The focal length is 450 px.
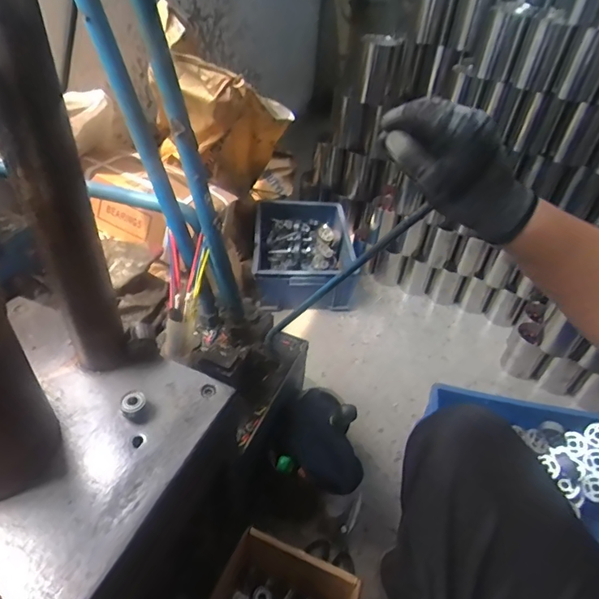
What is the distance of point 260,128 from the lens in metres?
1.16

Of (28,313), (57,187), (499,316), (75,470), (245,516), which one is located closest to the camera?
(57,187)

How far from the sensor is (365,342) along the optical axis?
4.058 feet

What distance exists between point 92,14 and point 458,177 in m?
0.42

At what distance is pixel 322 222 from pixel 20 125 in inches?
43.03

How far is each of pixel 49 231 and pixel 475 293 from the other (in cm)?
113.7

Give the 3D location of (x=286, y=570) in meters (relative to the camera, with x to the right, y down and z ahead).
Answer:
(-0.019, 0.416, 0.696)

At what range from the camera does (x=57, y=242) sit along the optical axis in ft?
1.57

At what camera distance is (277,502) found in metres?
0.90

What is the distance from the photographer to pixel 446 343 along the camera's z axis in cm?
124.2

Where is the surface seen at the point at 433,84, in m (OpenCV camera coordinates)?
(0.389, -0.624, 1.313)

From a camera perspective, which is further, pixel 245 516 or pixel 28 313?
pixel 245 516

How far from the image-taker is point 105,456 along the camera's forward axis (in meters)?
0.51

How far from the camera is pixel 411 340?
126.1cm

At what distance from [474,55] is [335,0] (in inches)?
46.93

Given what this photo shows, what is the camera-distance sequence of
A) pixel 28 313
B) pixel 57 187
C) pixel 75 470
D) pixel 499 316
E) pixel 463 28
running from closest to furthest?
pixel 57 187 < pixel 75 470 < pixel 28 313 < pixel 463 28 < pixel 499 316

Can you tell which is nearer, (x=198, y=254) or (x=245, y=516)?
(x=198, y=254)

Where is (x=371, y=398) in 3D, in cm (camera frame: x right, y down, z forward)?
(17.9, 24.6, 113.2)

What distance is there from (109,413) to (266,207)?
3.171 feet

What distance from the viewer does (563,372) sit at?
1101 mm

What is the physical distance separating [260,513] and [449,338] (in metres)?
0.69

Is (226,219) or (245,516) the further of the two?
(226,219)

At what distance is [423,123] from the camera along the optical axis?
0.39 m
